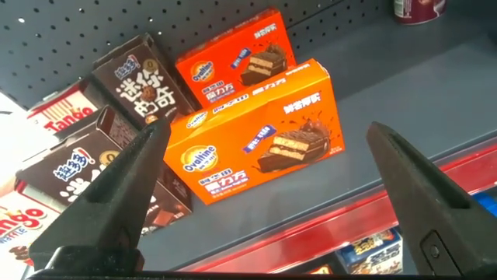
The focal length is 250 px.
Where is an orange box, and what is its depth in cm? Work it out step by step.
Position in the image: (258, 136)
Edge pixels: (174, 170), (334, 101)
Apparent size = √((334 - 174)² + (170 - 101)²) = 174 px
True size ≈ 17.1 cm
Distance from the camera = focal length × true size / apparent size = 250 × 17.1 / 174 = 24.6 cm
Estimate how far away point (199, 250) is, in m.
0.27
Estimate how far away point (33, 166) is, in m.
0.22
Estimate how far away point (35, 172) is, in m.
0.22
